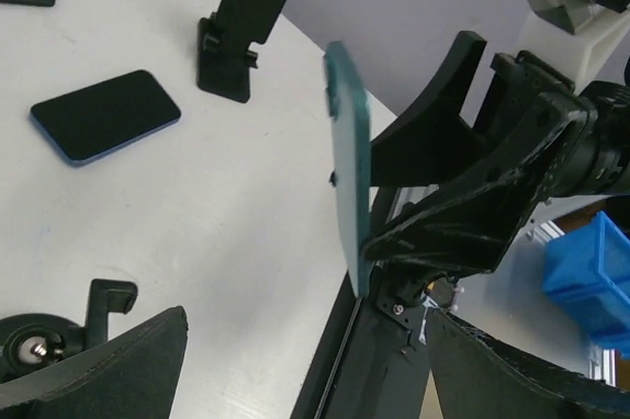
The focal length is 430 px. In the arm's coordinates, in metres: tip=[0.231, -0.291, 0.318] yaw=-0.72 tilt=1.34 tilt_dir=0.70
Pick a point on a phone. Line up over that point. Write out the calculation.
Phone: at (93, 121)
Spot straight below the gripper: (127, 400)
Gap right in the image ~ -0.080 m
Gap up in the image ~ 0.272 m
Image right, in the arm's axes = (cos(yaw), sin(yaw)) = (cos(-0.72), sin(-0.72)) = (0.752, -0.659)
Image up, in the arm's axes = (-sin(yaw), cos(yaw)) = (0.659, 0.752)
Move = gap right * image right + gap up * image up = -0.080 * (0.752, -0.659) + 0.272 * (0.659, 0.752) = (0.119, 0.257) m
Goal = tip + move = (0.231, -0.291) + (0.119, 0.257) = (0.350, -0.034) m
Length of the move = sqrt(0.119**2 + 0.257**2) = 0.283 m
Lined up to begin with (within 0.02 m)? 0.283 >= 0.02, so no
